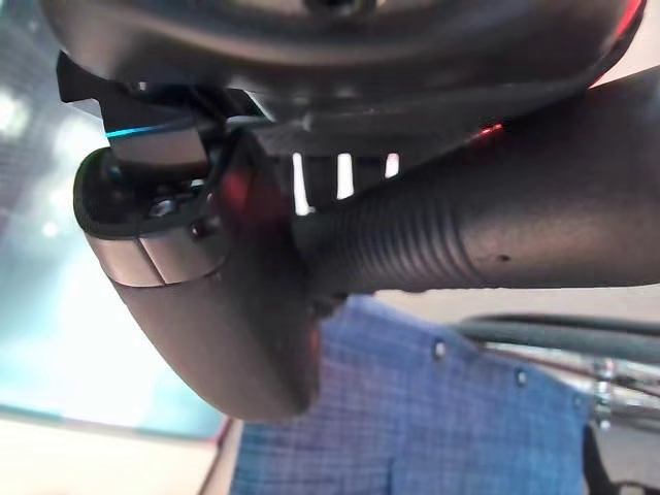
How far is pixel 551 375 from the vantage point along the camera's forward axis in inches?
10.37

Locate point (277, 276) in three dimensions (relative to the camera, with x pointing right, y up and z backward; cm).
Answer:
(-1.2, -0.5, -7.3)

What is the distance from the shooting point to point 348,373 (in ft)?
0.522

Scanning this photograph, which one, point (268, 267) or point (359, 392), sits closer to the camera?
point (268, 267)

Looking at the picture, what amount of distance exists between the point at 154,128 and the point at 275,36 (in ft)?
0.086

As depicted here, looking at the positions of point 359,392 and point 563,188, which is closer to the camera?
point 563,188

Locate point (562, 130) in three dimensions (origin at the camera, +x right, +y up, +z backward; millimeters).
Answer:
(40, 22, -54)

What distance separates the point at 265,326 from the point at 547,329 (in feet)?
0.833

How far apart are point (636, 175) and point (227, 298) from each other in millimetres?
72

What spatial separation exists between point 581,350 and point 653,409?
0.124 metres

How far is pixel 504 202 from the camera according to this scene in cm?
5.7

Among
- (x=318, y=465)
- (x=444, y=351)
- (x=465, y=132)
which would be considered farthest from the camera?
(x=444, y=351)

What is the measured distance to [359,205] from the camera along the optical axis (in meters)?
0.076

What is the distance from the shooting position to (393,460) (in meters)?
0.168

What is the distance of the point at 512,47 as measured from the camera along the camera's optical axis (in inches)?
1.78

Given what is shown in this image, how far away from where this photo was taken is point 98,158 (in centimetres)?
6.0

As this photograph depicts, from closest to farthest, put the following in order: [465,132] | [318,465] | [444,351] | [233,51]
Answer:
1. [233,51]
2. [465,132]
3. [318,465]
4. [444,351]

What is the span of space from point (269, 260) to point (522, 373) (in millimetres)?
261

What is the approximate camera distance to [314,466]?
13.9cm

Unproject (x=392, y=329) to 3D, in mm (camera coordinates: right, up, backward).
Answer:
(39, -44, -189)

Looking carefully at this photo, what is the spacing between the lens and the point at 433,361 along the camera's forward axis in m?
0.200

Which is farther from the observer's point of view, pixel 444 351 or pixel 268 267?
pixel 444 351

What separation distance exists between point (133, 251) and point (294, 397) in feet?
0.194
